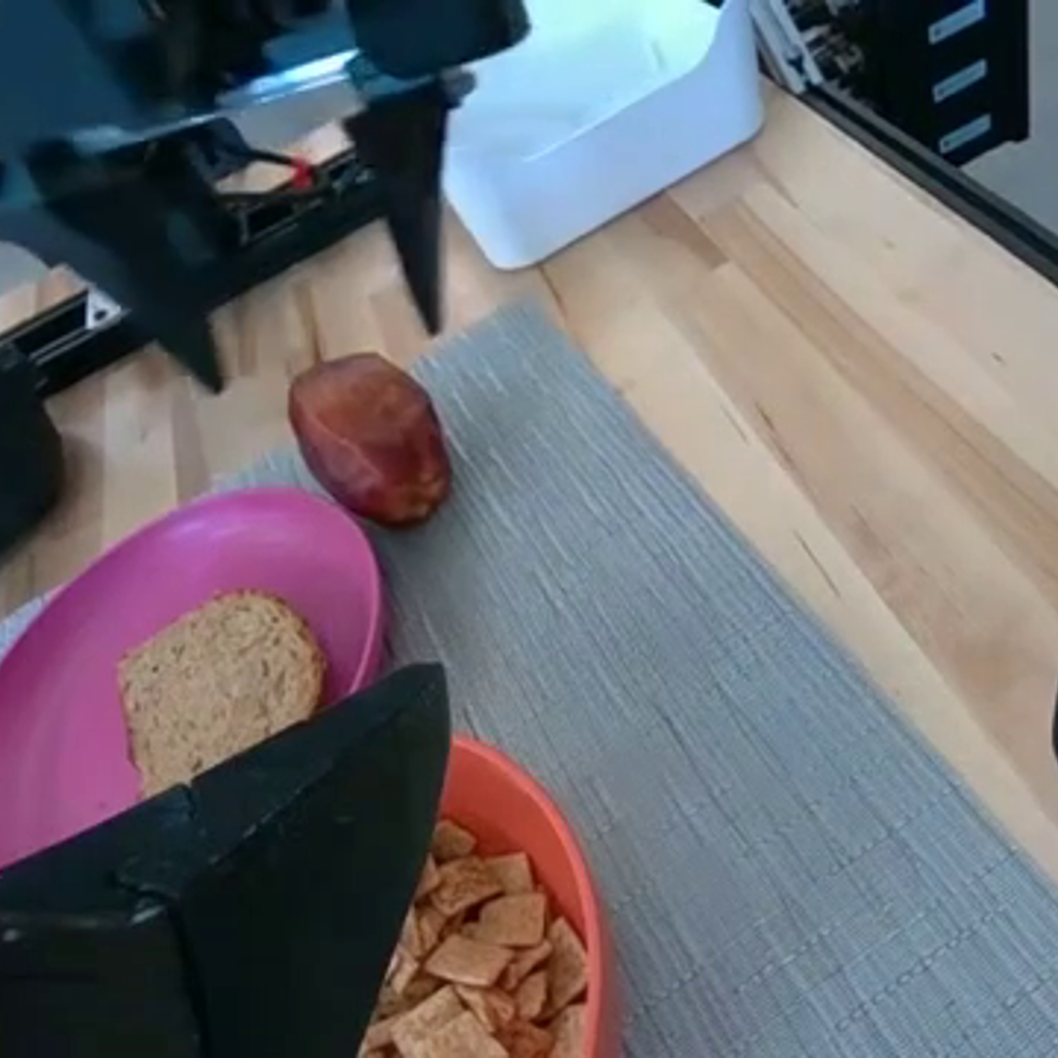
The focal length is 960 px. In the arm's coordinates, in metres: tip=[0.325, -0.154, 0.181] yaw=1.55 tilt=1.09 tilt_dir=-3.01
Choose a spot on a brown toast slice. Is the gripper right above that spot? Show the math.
Brown toast slice: at (221, 680)
Spot straight below the gripper: below the image
Error right in the image ≈ -0.242 m
Error up in the image ≈ 0.148 m
Image right, in the arm's axes = (cos(yaw), sin(yaw)) = (cos(1.55), sin(1.55)) = (0.021, 1.000)
Image up, in the arm's axes = (-sin(yaw), cos(yaw)) = (-1.000, 0.021)
Move = error right × image right + error up × image up = -0.242 × (0.021, 1.000) + 0.148 × (-1.000, 0.021) = (-0.153, -0.239) m
New position = tip + move = (0.325, -0.154) + (-0.153, -0.239) = (0.172, -0.393) m
Distance to move = √((-0.153)² + (-0.239)²) = 0.284 m
Lined up (within 0.02 m)? 0.284 ≥ 0.02, so no
